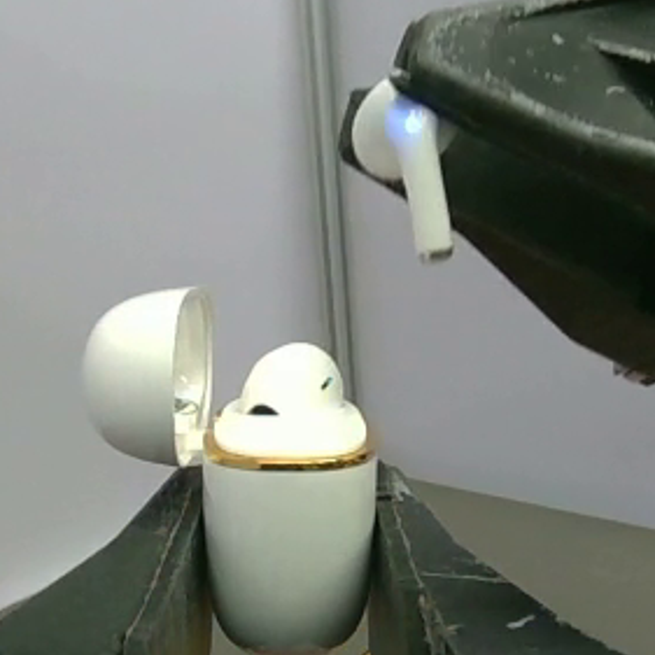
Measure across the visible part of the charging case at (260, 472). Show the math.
Actual size ≈ 5.1 cm
Edges: (150, 295), (356, 625)
Size in pixels = √((356 - 150)² + (625 - 295)²) = 389 px
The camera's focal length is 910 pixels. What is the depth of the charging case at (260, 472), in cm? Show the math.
Depth = focal length × actual size / size in pixels = 910 × 5.1 / 389 = 11.9 cm
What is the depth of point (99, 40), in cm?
84.5
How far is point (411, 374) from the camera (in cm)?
106.3
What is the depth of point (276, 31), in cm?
100.7
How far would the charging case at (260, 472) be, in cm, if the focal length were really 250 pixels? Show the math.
Depth = focal length × actual size / size in pixels = 250 × 5.1 / 389 = 3.3 cm
